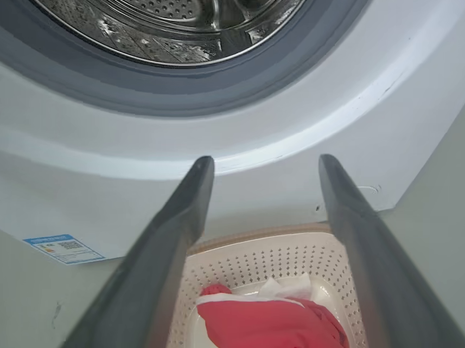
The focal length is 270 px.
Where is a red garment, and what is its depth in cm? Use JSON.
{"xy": [265, 324], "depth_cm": 33.7}
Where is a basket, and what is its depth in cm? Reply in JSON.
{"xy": [282, 252], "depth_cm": 40.2}
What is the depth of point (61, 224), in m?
0.358
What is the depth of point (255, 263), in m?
0.416
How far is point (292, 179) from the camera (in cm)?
36.8
